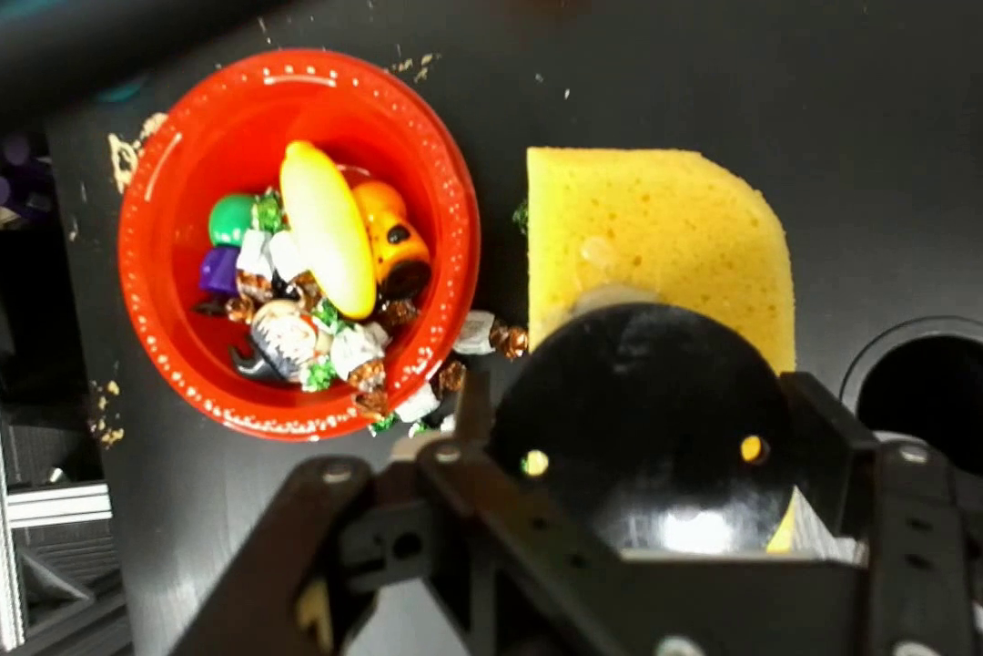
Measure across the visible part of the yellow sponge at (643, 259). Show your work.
Actual size: about 6.5 cm
Edges: (529, 258), (789, 261)
Size in the image = sqrt((789 - 529)^2 + (261 - 258)^2) = 260 px
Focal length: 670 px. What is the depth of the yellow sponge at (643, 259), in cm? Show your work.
Depth = focal length * actual size / size in the image = 670 * 6.5 / 260 = 16.8 cm
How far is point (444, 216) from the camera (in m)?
0.288
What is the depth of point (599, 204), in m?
0.166
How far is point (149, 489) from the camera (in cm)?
37.7
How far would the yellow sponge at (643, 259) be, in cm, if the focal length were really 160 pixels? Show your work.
Depth = focal length * actual size / size in the image = 160 * 6.5 / 260 = 4.0 cm
